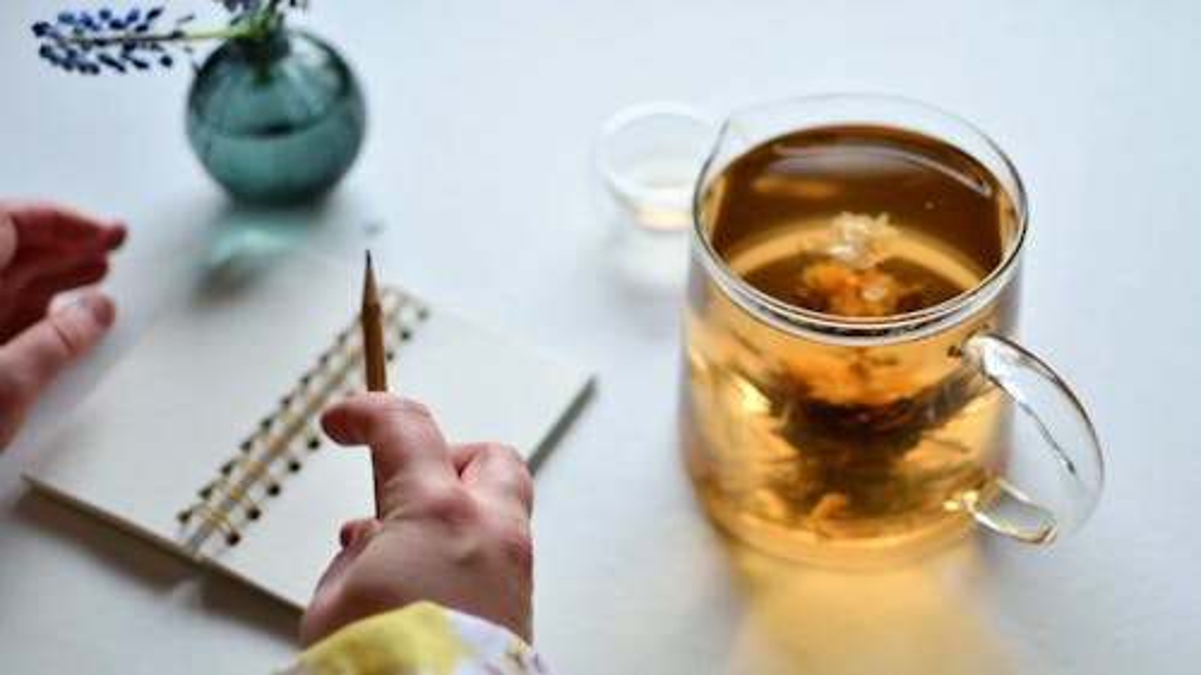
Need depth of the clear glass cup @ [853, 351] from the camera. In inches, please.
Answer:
29.7 in.
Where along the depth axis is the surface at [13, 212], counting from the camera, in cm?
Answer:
The depth is 86.9 cm.
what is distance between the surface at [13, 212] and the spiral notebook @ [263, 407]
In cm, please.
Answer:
approx 11.5 cm
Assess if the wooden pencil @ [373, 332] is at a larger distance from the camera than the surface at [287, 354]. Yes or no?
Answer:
no
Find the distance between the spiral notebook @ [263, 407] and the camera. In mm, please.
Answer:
855 mm or so.
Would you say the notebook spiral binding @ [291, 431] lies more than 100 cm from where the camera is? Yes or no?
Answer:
no
